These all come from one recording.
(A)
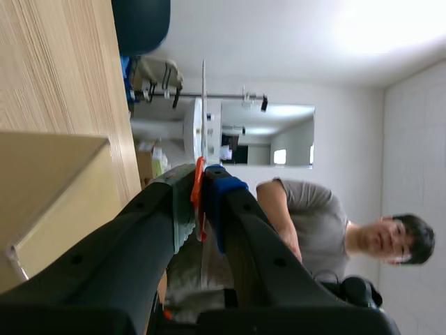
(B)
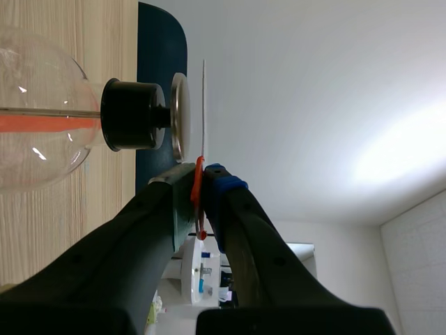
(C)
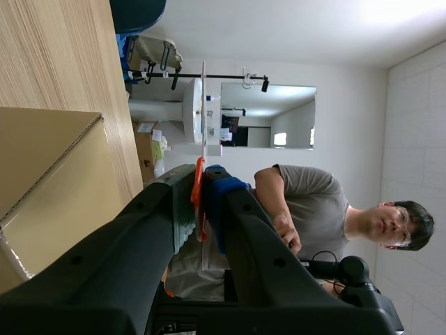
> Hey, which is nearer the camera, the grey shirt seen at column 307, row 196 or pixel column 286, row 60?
The grey shirt seen at column 307, row 196 is closer to the camera.
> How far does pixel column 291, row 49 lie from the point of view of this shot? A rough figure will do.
Around 2.1 m.
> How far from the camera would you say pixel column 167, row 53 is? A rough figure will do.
Maybe 2.0 m.
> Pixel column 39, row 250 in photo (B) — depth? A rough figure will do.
It's roughly 0.3 m from the lens.
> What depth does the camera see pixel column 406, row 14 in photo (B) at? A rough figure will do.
Pixel column 406, row 14 in photo (B) sits about 0.9 m away.
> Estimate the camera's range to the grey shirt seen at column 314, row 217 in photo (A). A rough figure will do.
Close to 1.0 m.
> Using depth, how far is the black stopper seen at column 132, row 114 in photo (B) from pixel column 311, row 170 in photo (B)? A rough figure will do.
Looks like 1.7 m.
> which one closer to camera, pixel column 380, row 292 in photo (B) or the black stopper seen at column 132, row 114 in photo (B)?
The black stopper seen at column 132, row 114 in photo (B) is nearer.
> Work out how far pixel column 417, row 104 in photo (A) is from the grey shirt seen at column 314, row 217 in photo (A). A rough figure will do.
Estimated: 1.7 m.
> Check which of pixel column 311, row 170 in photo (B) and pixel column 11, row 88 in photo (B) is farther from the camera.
Pixel column 311, row 170 in photo (B) is deeper.
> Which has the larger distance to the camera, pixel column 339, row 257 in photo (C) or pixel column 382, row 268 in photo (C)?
I think pixel column 382, row 268 in photo (C).
